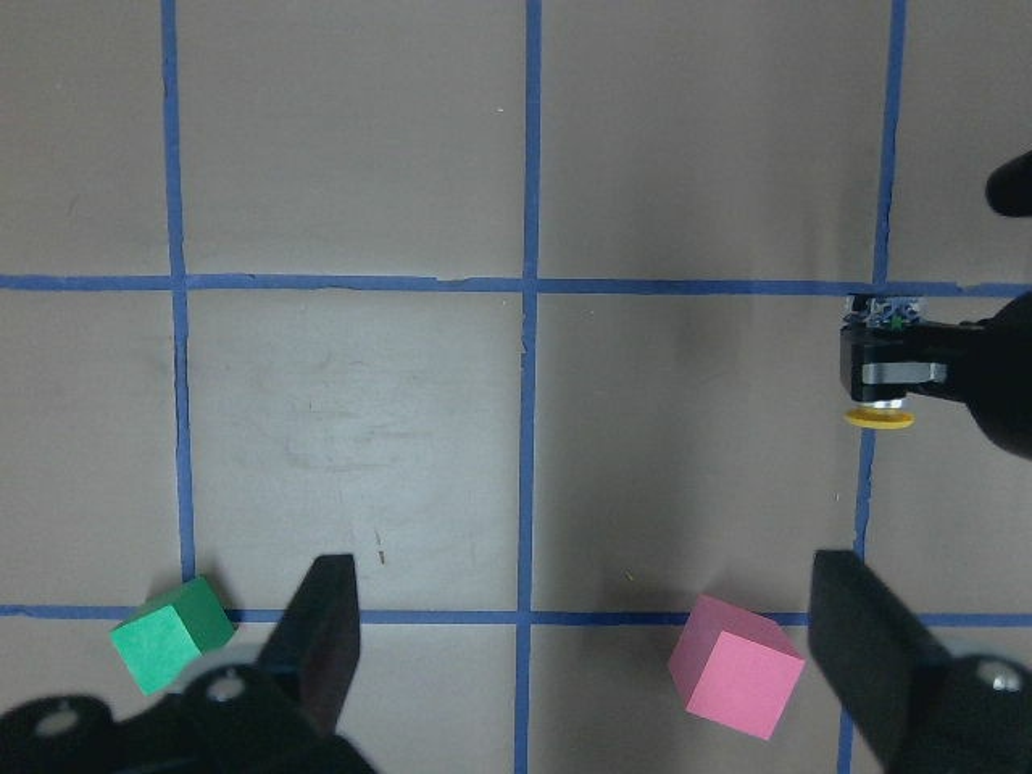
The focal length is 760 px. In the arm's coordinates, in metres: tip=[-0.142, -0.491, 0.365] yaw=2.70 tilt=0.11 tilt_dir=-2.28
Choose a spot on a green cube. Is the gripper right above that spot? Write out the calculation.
Green cube: at (181, 624)
Going straight down, the gripper lands at: (542, 389)
Offset right in the image ≈ -0.234 m
Offset up in the image ≈ -0.144 m
Image right, in the arm's axes = (cos(yaw), sin(yaw)) = (cos(2.70), sin(2.70)) = (-0.904, 0.427)
Image up, in the arm's axes = (-sin(yaw), cos(yaw)) = (-0.427, -0.904)
Move = offset right × image right + offset up × image up = -0.234 × (-0.904, 0.427) + (-0.144) × (-0.427, -0.904) = (0.273, 0.030) m
New position = tip + move = (-0.142, -0.491) + (0.273, 0.030) = (0.131, -0.461) m
Length of the move = √(0.273² + 0.030²) = 0.275 m
Lined up (within 0.02 m)? 0.275 ≥ 0.02, so no
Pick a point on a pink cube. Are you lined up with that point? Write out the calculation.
Pink cube: at (736, 668)
Going straight down, the gripper lands at: (542, 389)
Offset right in the image ≈ 0.120 m
Offset up in the image ≈ -0.174 m
Image right, in the arm's axes = (cos(yaw), sin(yaw)) = (cos(2.70), sin(2.70)) = (-0.904, 0.427)
Image up, in the arm's axes = (-sin(yaw), cos(yaw)) = (-0.427, -0.904)
Move = offset right × image right + offset up × image up = 0.120 × (-0.904, 0.427) + (-0.174) × (-0.427, -0.904) = (-0.034, 0.209) m
New position = tip + move = (-0.142, -0.491) + (-0.034, 0.209) = (-0.176, -0.282) m
Length of the move = √((-0.034)² + 0.209²) = 0.212 m
Lined up (within 0.02 m)? 0.212 ≥ 0.02, so no
